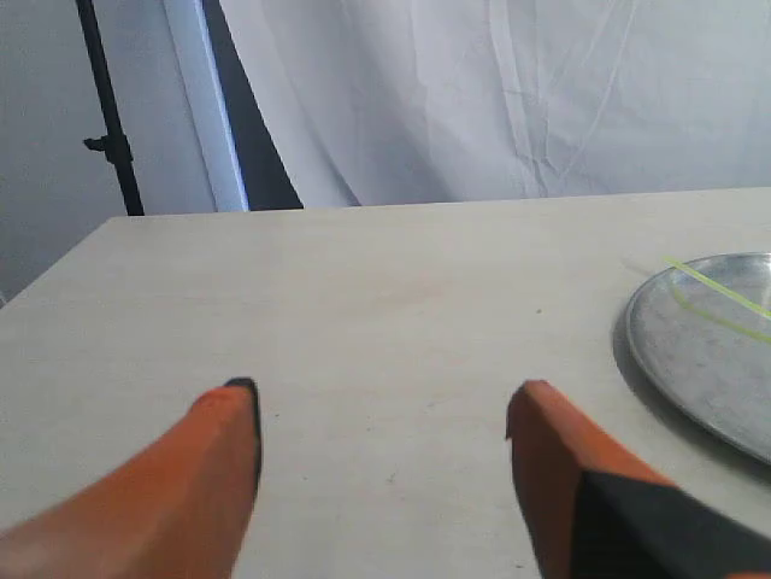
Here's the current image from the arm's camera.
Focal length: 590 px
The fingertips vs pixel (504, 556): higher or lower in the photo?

higher

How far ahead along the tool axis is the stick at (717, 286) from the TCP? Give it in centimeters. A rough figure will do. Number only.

33

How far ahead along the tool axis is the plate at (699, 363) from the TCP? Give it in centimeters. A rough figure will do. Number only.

25

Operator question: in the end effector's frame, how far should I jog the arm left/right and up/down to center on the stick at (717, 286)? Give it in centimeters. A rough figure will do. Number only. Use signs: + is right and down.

[26, 11]

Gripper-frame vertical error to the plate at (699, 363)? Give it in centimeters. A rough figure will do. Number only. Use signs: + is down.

13

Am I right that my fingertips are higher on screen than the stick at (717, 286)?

no

